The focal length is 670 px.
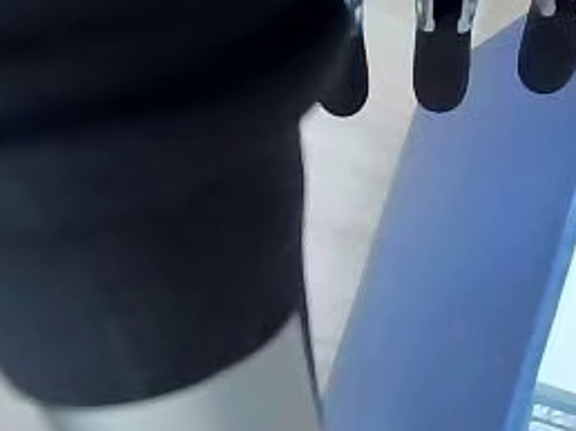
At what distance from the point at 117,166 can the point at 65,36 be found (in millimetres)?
10

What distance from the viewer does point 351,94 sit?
161 mm

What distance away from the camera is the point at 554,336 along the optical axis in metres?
0.198

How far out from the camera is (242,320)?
0.219ft

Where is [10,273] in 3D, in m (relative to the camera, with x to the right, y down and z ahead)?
(-0.024, 0.005, 0.062)

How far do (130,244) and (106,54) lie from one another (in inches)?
0.62

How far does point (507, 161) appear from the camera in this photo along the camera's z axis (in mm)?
265

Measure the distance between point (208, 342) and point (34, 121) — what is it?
25 millimetres

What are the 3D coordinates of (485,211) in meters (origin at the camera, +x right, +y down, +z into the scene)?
(0.081, -0.002, 0.269)

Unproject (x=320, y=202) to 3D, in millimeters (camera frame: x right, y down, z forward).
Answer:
(23, -9, 474)

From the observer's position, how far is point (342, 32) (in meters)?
0.064

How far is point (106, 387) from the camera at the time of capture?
0.222 ft

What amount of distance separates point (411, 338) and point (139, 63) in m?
0.276

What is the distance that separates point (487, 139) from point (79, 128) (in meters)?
0.268

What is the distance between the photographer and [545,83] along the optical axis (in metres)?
0.151

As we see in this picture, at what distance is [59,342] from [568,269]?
0.172 metres

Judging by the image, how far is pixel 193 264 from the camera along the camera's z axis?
6.2 centimetres

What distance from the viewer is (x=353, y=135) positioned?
18.78 inches
